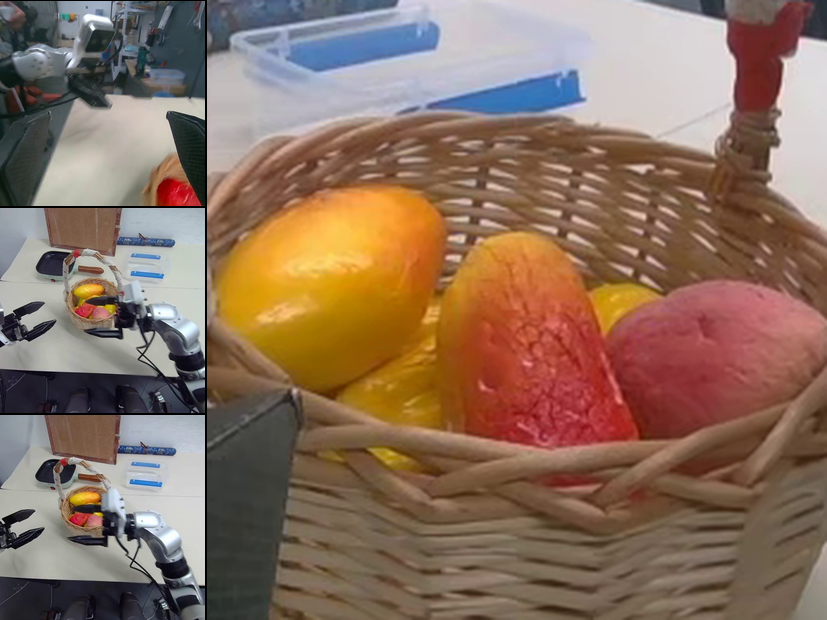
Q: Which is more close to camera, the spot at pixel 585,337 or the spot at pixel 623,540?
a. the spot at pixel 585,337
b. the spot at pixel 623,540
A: b.
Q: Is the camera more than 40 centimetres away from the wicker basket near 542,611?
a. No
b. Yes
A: a.
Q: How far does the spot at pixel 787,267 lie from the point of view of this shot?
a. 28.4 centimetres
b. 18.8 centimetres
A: a.
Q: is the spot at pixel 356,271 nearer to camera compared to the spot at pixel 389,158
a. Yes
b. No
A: a.
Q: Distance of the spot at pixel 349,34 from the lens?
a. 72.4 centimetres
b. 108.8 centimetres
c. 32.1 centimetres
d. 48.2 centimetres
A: a.
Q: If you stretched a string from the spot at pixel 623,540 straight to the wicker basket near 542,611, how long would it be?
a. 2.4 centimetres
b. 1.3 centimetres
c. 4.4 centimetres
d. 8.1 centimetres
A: a.
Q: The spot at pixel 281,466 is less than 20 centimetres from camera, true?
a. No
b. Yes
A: b.
